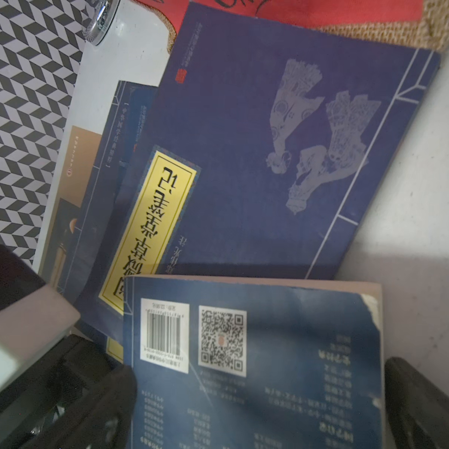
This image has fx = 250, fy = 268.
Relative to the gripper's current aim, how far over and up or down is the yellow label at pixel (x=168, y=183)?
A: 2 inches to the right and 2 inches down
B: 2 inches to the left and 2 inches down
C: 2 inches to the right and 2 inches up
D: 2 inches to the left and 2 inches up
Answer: D
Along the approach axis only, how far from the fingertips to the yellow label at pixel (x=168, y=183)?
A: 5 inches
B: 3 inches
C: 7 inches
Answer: B
